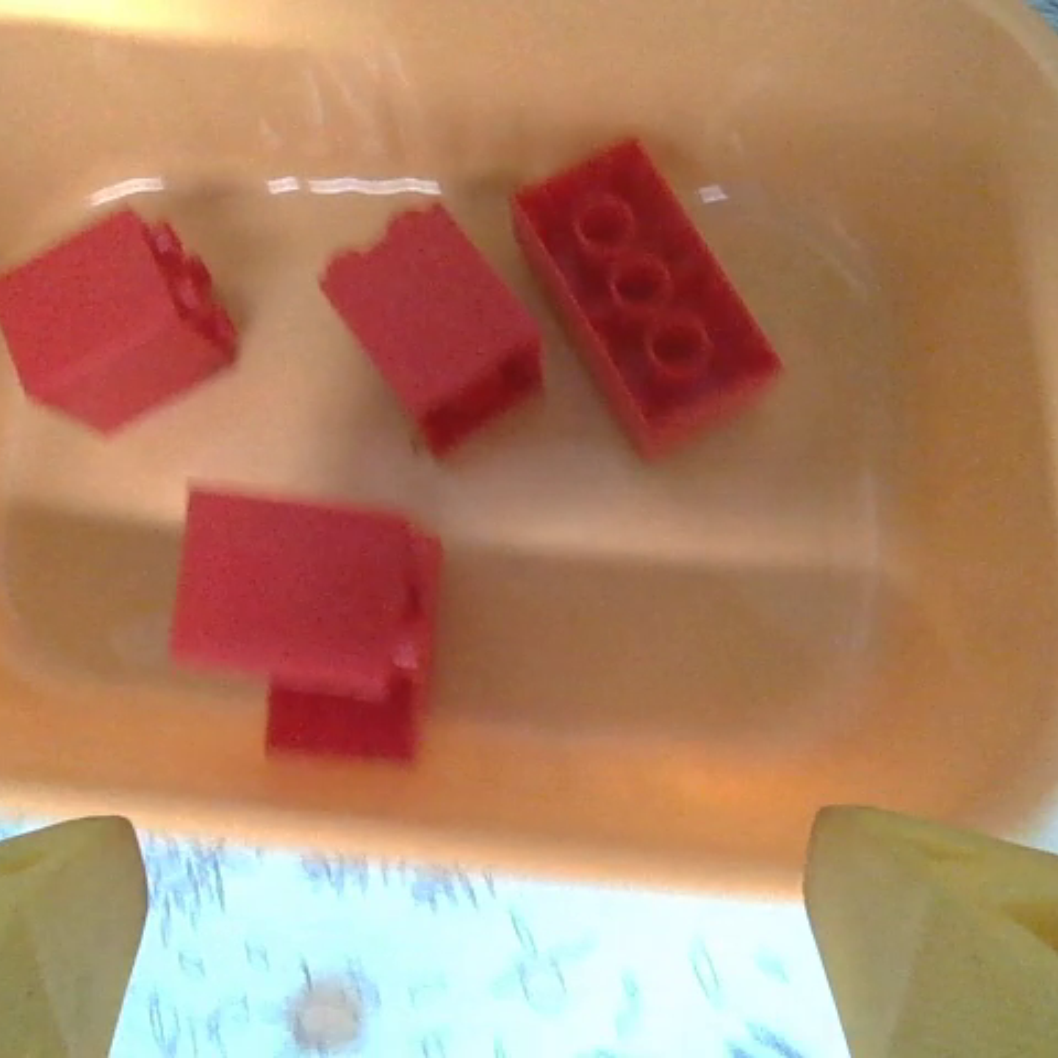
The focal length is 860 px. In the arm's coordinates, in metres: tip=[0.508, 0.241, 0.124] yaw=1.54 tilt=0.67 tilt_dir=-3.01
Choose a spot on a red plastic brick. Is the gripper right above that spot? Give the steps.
Red plastic brick: pixel (671, 342)
Going straight down, the gripper lands at: (507, 813)
Offset right in the picture ≈ 0.035 m
Offset up in the picture ≈ 0.092 m
Picture right, in the arm's axes = (cos(yaw), sin(yaw)) = (cos(1.54), sin(1.54)) = (0.031, 1.000)
Picture up, in the arm's axes = (-sin(yaw), cos(yaw)) = (-1.000, 0.031)
Move = offset right · picture right + offset up · picture up = 0.035 · (0.031, 1.000) + 0.092 · (-1.000, 0.031) = (-0.091, 0.038) m
Target = tip + move = (0.508, 0.241) + (-0.091, 0.038) = (0.417, 0.279) m
Length of the move = √((-0.091)² + 0.038²) = 0.099 m
Lined up (within 0.02 m)? 0.099 ≥ 0.02, so no
